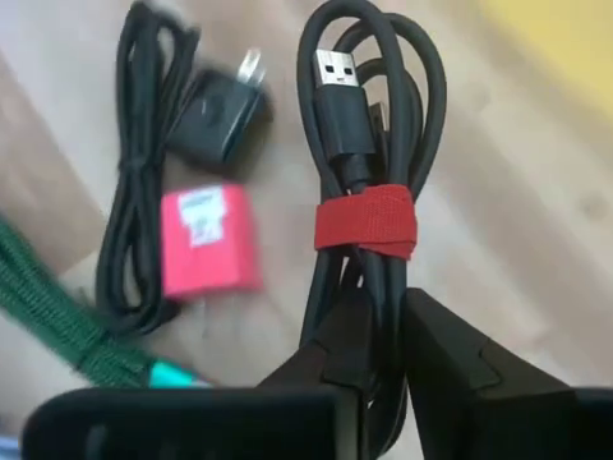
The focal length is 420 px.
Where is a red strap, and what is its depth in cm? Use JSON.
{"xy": [365, 219], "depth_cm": 9.9}
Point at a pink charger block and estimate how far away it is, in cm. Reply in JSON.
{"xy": [207, 217], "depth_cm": 15.4}
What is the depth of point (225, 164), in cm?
16.5
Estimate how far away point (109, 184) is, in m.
0.191
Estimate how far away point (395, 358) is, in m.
0.094
